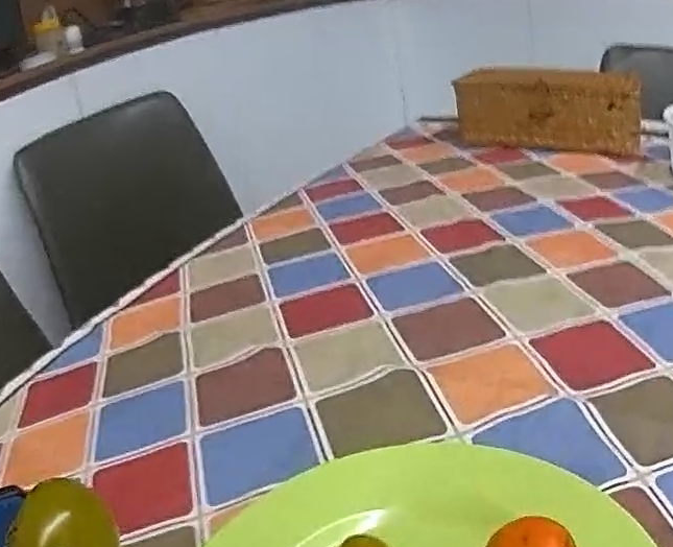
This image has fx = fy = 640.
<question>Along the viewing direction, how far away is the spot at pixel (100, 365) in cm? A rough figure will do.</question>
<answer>51 cm, roughly.</answer>
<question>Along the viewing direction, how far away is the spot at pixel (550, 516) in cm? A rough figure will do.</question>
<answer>27 cm, roughly.</answer>
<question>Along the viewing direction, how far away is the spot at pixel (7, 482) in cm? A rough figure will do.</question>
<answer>39 cm, roughly.</answer>
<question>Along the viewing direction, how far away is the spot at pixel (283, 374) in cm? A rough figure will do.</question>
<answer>44 cm, roughly.</answer>
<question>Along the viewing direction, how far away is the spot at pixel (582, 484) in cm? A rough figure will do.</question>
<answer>27 cm, roughly.</answer>
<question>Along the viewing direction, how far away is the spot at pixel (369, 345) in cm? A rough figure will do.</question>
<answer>45 cm, roughly.</answer>
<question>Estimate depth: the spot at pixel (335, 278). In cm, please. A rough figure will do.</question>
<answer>I'd say 57 cm.</answer>
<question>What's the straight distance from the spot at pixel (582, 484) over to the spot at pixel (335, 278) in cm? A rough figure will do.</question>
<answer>Around 33 cm.</answer>
